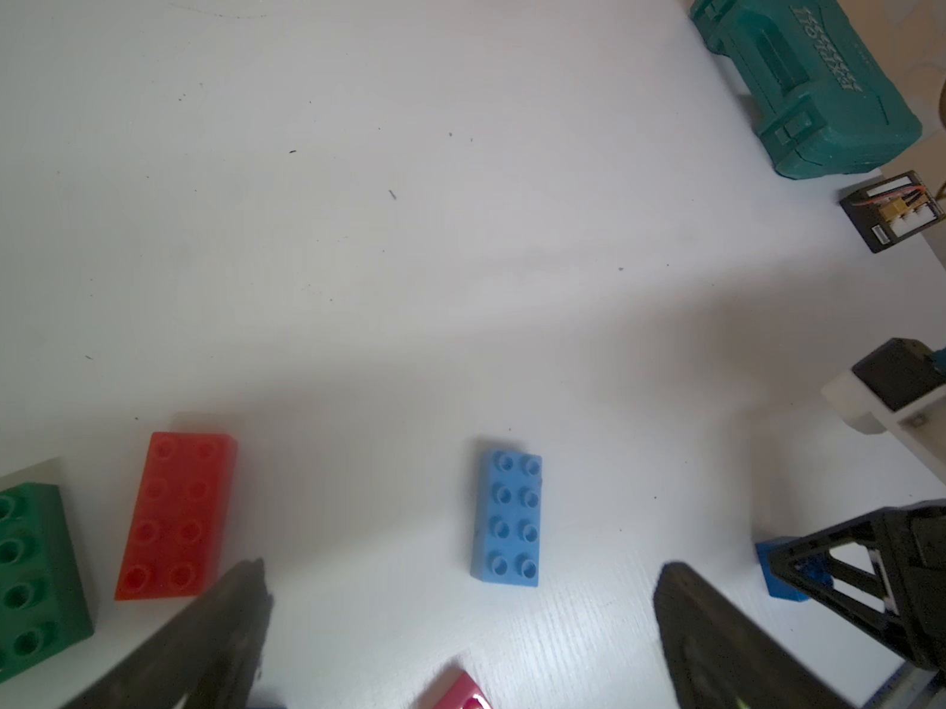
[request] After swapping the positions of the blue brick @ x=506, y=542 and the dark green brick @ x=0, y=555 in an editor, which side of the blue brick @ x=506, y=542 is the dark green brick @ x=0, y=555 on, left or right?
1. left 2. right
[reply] 2
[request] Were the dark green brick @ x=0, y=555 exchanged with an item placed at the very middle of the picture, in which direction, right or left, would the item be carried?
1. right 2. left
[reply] 2
